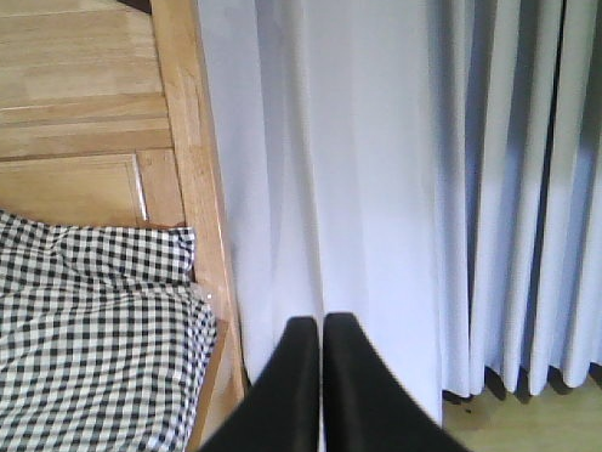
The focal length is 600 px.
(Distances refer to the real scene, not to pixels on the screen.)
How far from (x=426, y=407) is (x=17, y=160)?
892mm

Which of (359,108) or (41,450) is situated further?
(359,108)

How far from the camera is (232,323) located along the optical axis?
1128 mm

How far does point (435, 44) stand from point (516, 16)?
157 millimetres

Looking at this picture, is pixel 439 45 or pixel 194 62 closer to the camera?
pixel 194 62

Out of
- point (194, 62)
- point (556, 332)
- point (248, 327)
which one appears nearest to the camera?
point (194, 62)

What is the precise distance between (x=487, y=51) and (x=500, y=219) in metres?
0.35

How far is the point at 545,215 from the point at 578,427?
0.50 metres

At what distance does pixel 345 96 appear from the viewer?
1082mm

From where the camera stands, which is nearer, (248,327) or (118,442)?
(118,442)

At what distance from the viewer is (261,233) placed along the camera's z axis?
47.45 inches

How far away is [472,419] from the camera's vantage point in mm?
1411

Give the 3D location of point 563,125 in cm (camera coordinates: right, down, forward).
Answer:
(51.2, -19.5, 116.1)

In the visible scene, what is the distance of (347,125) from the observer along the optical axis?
3.578 ft

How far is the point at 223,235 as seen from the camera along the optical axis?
104.1 cm

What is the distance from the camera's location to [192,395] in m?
0.86

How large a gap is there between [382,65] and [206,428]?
67.5 cm

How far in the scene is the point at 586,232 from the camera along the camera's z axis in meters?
1.28

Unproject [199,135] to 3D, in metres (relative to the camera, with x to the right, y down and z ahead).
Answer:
(-0.162, -0.145, 0.966)

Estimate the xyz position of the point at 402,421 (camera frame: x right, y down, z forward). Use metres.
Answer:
(0.014, 0.026, 0.082)

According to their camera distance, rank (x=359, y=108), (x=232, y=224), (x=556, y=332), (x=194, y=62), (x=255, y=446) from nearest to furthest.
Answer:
(x=255, y=446) < (x=194, y=62) < (x=359, y=108) < (x=232, y=224) < (x=556, y=332)

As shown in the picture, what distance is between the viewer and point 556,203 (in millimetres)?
1220

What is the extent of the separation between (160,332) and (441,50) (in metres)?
0.72
